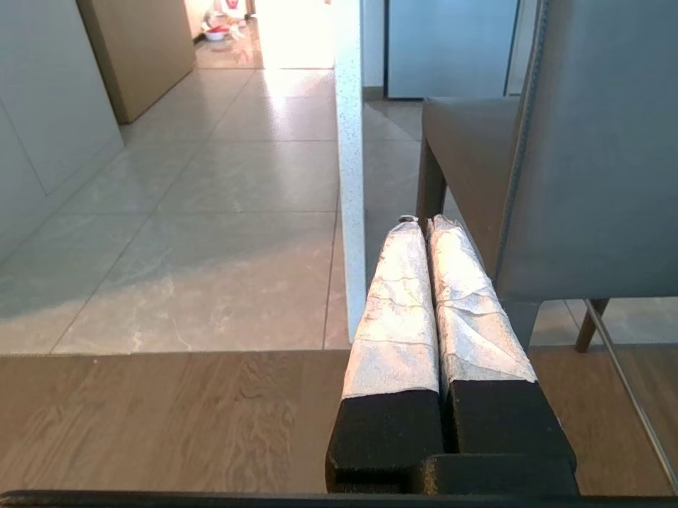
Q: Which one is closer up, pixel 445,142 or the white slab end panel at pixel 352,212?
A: pixel 445,142
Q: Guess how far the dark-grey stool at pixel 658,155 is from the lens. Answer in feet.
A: roughly 1.0 feet
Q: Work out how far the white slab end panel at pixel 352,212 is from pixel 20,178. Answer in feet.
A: roughly 3.8 feet
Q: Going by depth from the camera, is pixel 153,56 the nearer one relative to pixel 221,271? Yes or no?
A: no
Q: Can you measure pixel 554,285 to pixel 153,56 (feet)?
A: roughly 8.6 feet
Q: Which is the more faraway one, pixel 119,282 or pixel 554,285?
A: pixel 119,282
